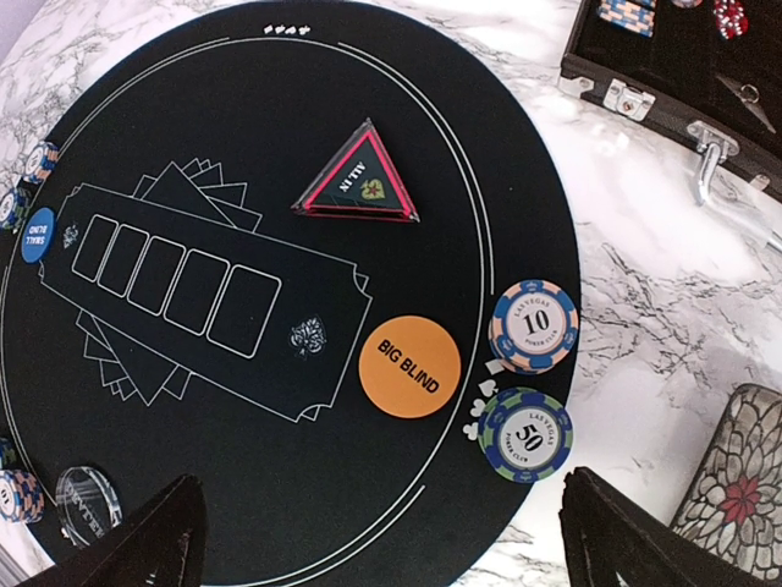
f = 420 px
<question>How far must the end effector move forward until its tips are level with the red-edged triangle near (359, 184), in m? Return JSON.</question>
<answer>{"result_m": 0.165}</answer>
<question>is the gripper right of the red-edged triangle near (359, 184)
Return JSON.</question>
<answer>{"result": true}</answer>
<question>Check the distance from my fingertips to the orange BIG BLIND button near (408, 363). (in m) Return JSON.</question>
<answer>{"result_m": 0.107}</answer>
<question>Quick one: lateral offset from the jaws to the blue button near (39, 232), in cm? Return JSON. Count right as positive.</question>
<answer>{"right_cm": -28.4}</answer>
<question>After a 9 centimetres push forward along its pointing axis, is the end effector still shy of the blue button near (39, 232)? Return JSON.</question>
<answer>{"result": true}</answer>
